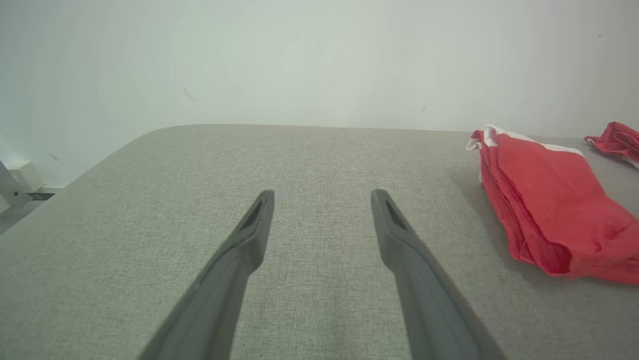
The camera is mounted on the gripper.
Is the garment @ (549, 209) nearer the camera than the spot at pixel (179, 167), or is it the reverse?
The garment @ (549, 209) is in front.
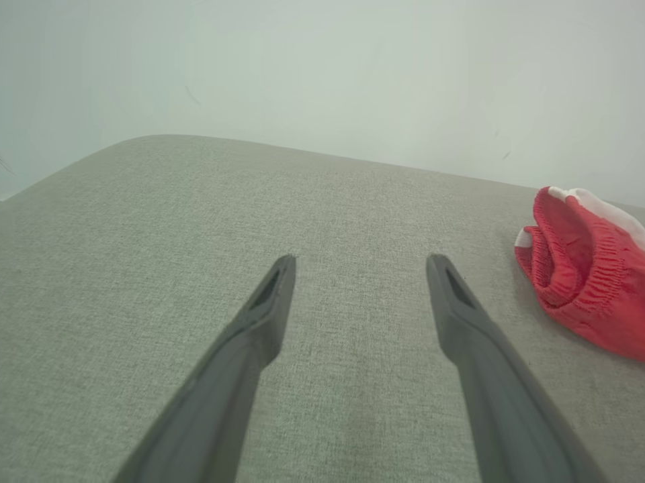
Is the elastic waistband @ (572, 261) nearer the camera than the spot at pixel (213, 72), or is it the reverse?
The elastic waistband @ (572, 261) is in front.
